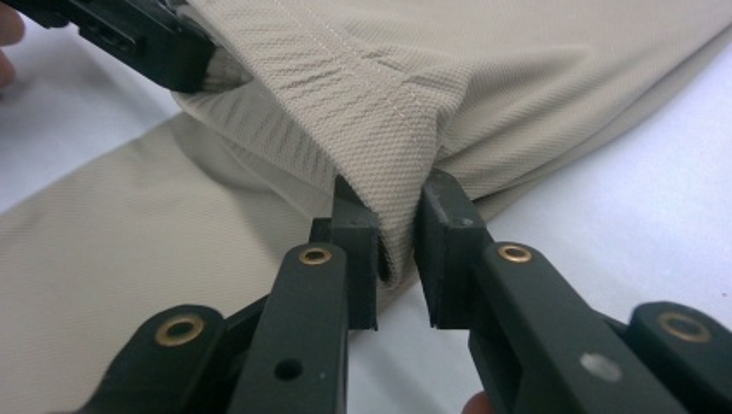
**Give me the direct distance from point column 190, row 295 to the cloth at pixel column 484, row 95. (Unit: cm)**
12.0

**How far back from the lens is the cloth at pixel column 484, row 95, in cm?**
13.0

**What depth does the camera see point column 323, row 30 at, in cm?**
10.3

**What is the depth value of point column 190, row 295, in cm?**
12.3

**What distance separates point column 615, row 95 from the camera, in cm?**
14.4

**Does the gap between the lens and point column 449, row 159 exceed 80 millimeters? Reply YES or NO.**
YES.

